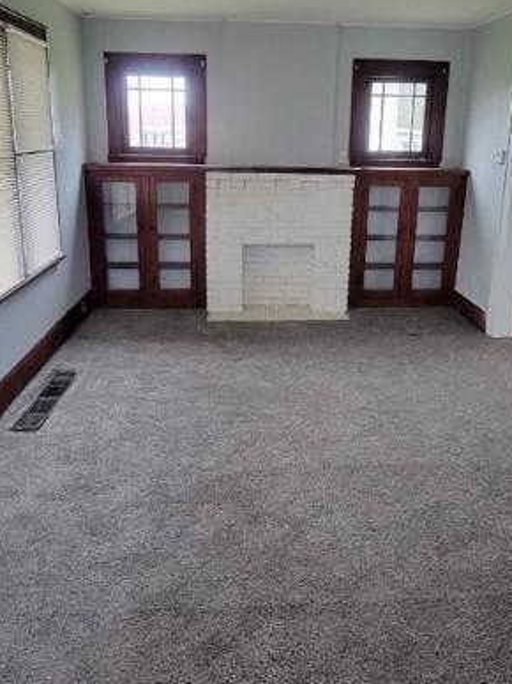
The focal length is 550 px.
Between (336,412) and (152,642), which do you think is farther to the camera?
(336,412)

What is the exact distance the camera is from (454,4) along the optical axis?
367cm

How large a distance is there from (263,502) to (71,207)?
3.01 meters

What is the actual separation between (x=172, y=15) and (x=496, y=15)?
2.62 metres

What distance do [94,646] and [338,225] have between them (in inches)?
148

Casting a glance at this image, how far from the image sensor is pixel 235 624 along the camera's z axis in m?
1.95

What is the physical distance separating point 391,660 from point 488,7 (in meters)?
4.16

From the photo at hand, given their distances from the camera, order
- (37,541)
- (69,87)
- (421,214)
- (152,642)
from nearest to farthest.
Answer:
(152,642), (37,541), (69,87), (421,214)

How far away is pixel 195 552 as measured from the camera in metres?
2.26

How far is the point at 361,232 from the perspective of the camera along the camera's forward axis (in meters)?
4.96

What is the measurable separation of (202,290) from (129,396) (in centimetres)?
181

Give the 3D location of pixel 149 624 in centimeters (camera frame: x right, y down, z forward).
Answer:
(-34, 90, 195)

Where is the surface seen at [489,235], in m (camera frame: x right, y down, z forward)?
(1.95, -0.90, 4.45)

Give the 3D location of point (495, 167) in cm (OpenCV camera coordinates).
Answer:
(196, -144, 430)

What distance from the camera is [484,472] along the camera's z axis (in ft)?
9.01

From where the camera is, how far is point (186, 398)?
348 cm

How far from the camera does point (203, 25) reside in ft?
14.7

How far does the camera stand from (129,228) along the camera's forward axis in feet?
16.0

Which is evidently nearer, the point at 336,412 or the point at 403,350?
the point at 336,412

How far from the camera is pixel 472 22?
14.0ft

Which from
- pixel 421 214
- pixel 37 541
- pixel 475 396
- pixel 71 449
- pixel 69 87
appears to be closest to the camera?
pixel 37 541

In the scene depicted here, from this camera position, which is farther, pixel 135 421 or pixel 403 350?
pixel 403 350

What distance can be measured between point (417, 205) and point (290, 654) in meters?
4.01
